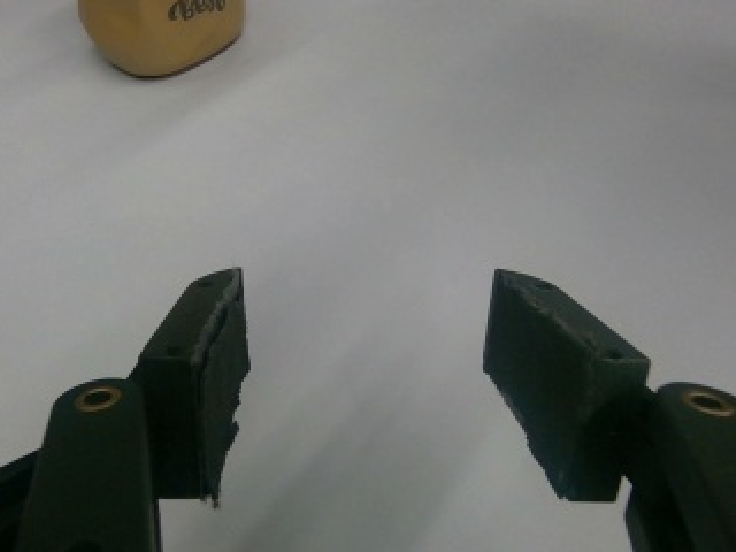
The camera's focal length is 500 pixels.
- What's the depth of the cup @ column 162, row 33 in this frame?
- 233 millimetres
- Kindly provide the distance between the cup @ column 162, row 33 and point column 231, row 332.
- 207 millimetres
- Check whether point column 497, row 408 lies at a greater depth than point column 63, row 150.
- no
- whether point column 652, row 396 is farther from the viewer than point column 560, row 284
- no
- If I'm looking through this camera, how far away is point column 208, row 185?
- 218 millimetres
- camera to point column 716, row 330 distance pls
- 204 millimetres
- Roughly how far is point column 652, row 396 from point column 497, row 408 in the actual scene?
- 106 millimetres
